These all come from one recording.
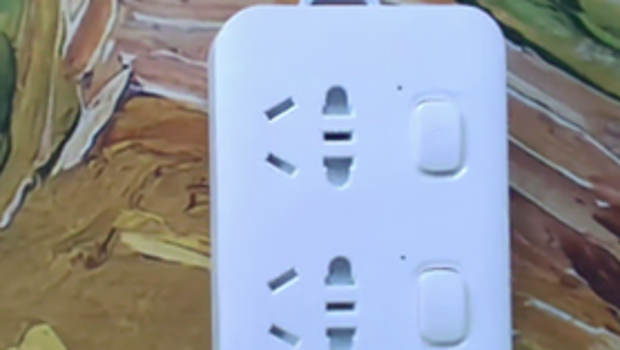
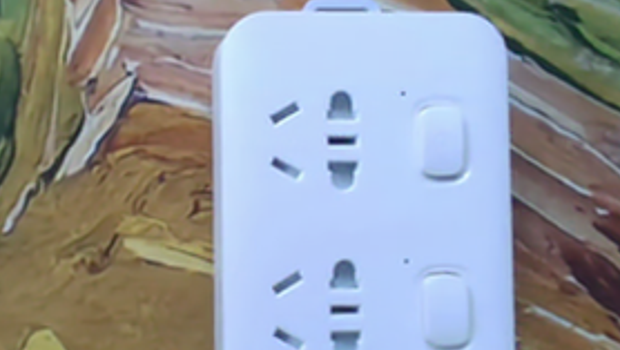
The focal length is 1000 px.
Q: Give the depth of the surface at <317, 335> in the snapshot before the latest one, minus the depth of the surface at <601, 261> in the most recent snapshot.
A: -4.5 cm
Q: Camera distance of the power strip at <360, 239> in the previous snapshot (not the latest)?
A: 24.4 cm
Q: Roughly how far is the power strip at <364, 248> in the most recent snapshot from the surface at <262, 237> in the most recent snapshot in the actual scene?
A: 2.5 cm
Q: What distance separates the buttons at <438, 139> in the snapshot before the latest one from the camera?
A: 24.7 cm
